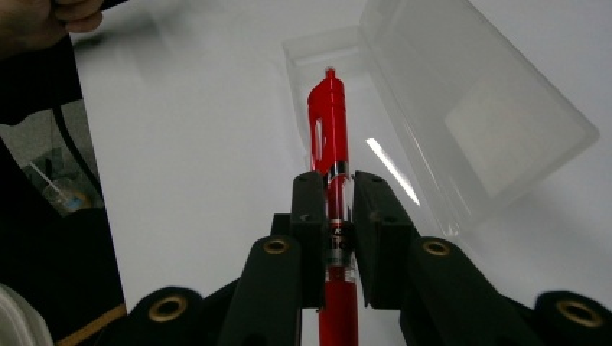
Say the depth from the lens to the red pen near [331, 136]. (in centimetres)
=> 10.0
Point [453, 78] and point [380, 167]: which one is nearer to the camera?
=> point [453, 78]
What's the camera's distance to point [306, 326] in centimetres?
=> 16.4
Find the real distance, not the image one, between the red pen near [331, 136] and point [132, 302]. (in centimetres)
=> 16.9
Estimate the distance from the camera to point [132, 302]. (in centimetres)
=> 18.8
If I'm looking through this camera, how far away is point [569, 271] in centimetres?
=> 15.9
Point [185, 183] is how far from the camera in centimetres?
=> 23.4
